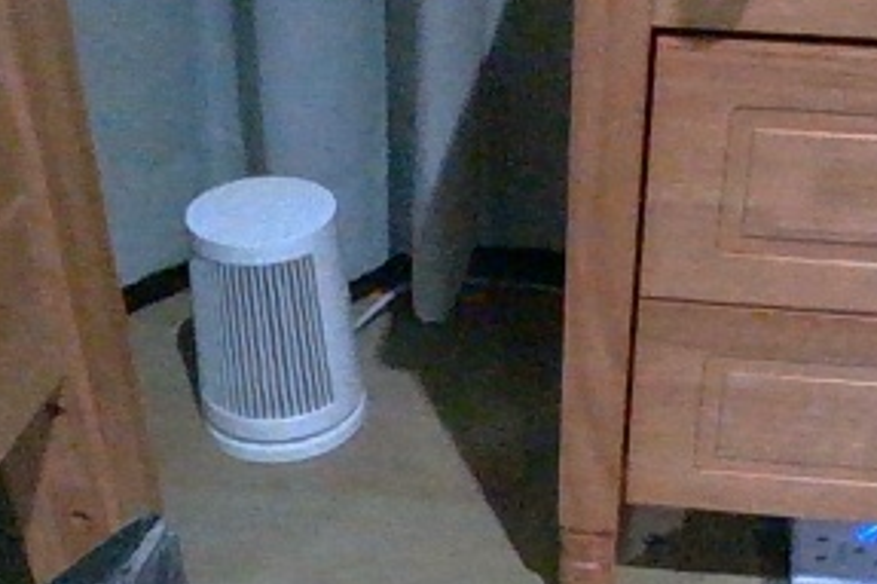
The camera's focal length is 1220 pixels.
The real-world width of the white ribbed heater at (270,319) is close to 11.7 cm.
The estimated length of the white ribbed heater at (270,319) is 21.7 cm.
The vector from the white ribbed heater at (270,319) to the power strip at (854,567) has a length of 44.3 cm.
